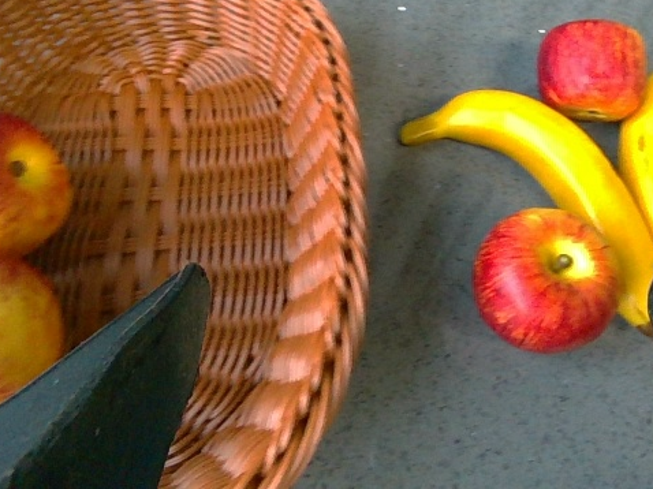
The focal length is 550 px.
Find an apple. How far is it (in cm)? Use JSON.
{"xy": [544, 267], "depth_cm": 25.6}
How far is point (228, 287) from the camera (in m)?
0.275
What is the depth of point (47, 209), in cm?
24.7
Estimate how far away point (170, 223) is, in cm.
29.1
